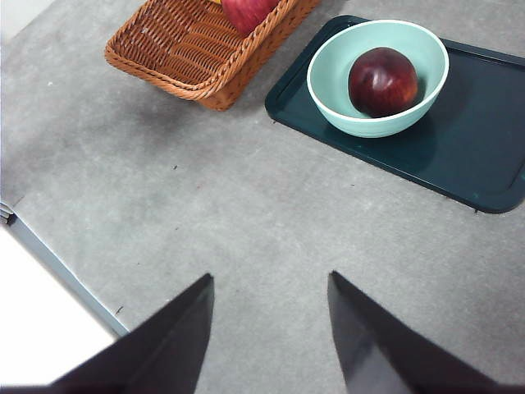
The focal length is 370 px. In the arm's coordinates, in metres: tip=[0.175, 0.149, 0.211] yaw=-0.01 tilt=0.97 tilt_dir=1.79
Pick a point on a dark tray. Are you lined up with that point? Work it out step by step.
Dark tray: at (476, 157)
Going straight down, the gripper lands at: (347, 365)
Offset right in the picture ~ 0.128 m
Offset up in the picture ~ 0.160 m
Picture right, in the arm's axes = (cos(yaw), sin(yaw)) = (cos(-0.01), sin(-0.01)) = (1.000, -0.010)
Picture up, in the arm's axes = (-sin(yaw), cos(yaw)) = (0.010, 1.000)
Move = offset right * picture right + offset up * picture up = 0.128 * (1.000, -0.010) + 0.160 * (0.010, 1.000) = (0.130, 0.159) m
New position = tip + move = (0.175, 0.149) + (0.130, 0.159) = (0.305, 0.308) m
Distance to move = sqrt(0.130**2 + 0.159**2) = 0.205 m
Lined up (within 0.02 m)? 0.205 >= 0.02, so no
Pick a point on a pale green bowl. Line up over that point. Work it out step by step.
Pale green bowl: at (331, 90)
Going straight down, the gripper lands at: (347, 365)
Offset right in the picture ~ 0.017 m (measured parallel to the ground, though from here the point appears left of the landing spot)
Offset up in the picture ~ 0.243 m
Picture right, in the arm's axes = (cos(yaw), sin(yaw)) = (cos(-0.01), sin(-0.01)) = (1.000, -0.010)
Picture up, in the arm's axes = (-sin(yaw), cos(yaw)) = (0.010, 1.000)
Move = offset right * picture right + offset up * picture up = 0.017 * (1.000, -0.010) + 0.243 * (0.010, 1.000) = (0.019, 0.243) m
New position = tip + move = (0.175, 0.149) + (0.019, 0.243) = (0.194, 0.392) m
Distance to move = sqrt(0.019**2 + 0.243**2) = 0.244 m
Lined up before the move (within 0.02 m)? 0.244 >= 0.02, so no
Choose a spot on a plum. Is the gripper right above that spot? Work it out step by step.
Plum: at (383, 82)
Going straight down, the gripper lands at: (347, 365)
Offset right in the picture ~ 0.062 m
Offset up in the picture ~ 0.213 m
Picture right, in the arm's axes = (cos(yaw), sin(yaw)) = (cos(-0.01), sin(-0.01)) = (1.000, -0.010)
Picture up, in the arm's axes = (-sin(yaw), cos(yaw)) = (0.010, 1.000)
Move = offset right * picture right + offset up * picture up = 0.062 * (1.000, -0.010) + 0.213 * (0.010, 1.000) = (0.064, 0.212) m
New position = tip + move = (0.175, 0.149) + (0.064, 0.212) = (0.239, 0.361) m
Distance to move = sqrt(0.064**2 + 0.212**2) = 0.221 m
Lined up (within 0.02 m)? 0.221 >= 0.02, so no
